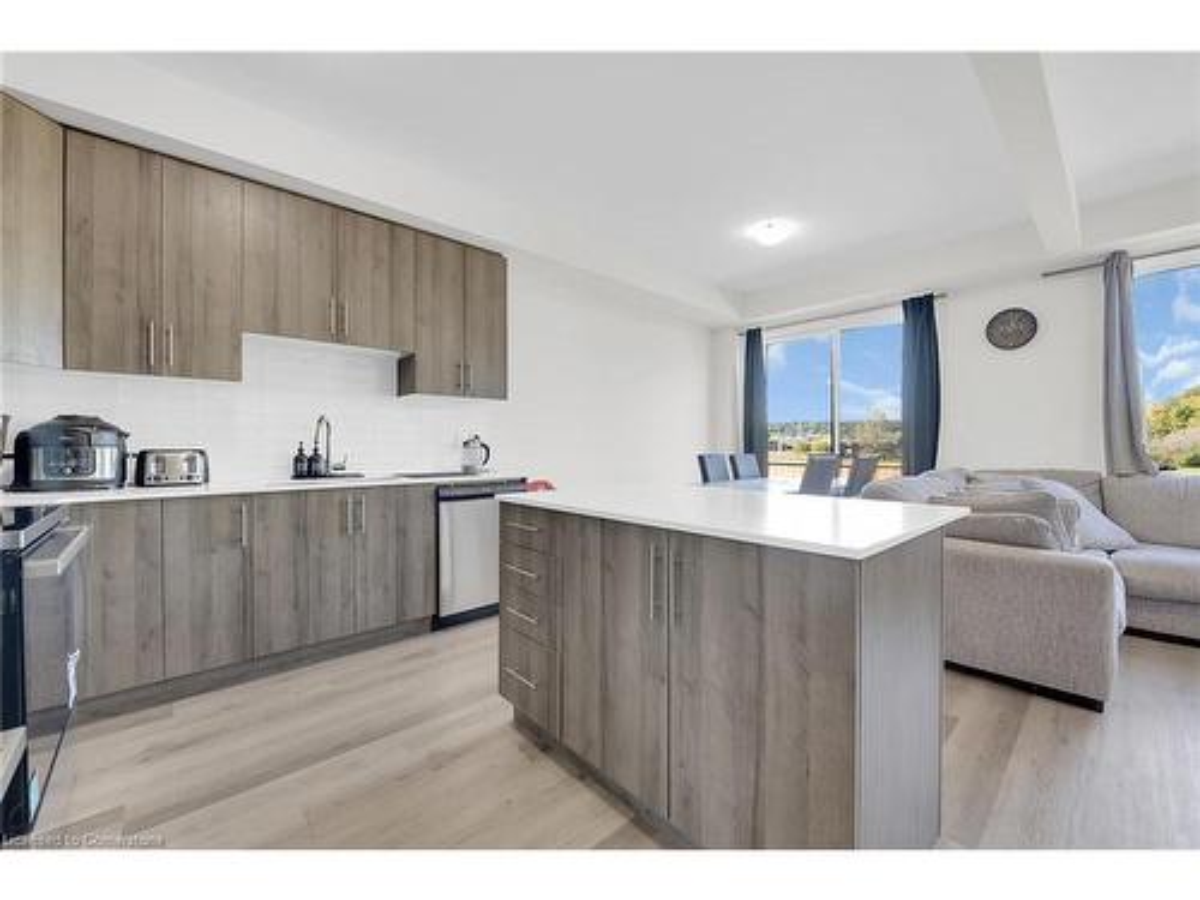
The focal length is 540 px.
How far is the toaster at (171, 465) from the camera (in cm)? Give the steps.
Edges: (134, 468), (209, 467)
Physical size ≈ 34.5 cm
Size in pixels = √((209 - 134)² + (468 - 467)²) = 75 px
Distance from the camera = focal length · physical size / size in pixels = 540 · 34.5 / 75 = 248.4 cm
